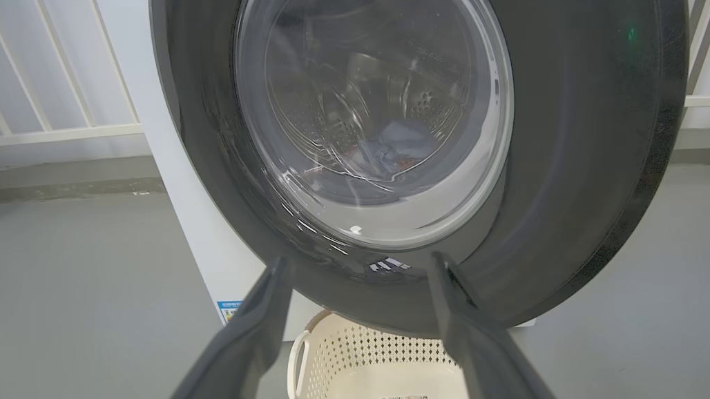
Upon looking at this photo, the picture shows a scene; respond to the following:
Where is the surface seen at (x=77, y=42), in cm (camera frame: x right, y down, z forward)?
(-82.4, -46.6, 100.0)

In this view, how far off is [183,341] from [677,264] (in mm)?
1086

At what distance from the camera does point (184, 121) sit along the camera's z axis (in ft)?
1.237

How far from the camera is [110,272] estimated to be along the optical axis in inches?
32.68

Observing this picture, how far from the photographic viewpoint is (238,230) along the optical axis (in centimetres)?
43.6

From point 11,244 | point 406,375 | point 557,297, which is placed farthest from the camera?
point 11,244

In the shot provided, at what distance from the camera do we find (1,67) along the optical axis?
1033mm

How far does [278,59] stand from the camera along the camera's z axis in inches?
15.83

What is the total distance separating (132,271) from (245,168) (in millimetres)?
611

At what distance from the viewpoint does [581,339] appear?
579 mm

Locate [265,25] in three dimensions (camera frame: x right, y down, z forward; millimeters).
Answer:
(-99, -193, 377)

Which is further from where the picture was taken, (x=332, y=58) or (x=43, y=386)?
(x=43, y=386)

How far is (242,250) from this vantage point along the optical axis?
0.507m

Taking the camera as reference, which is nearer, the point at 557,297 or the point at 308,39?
the point at 557,297

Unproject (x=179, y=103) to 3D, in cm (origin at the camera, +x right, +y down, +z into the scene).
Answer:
(-18.7, -10.3, 36.7)

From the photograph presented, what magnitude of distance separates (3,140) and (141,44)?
123.7 centimetres

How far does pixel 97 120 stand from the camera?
3.668ft

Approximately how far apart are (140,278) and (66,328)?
164mm

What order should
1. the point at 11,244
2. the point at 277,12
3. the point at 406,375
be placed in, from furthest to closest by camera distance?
the point at 11,244 > the point at 406,375 > the point at 277,12

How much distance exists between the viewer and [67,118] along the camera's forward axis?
111.5cm

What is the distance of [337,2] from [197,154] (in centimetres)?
23.6

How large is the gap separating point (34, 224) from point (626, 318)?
63.23 inches
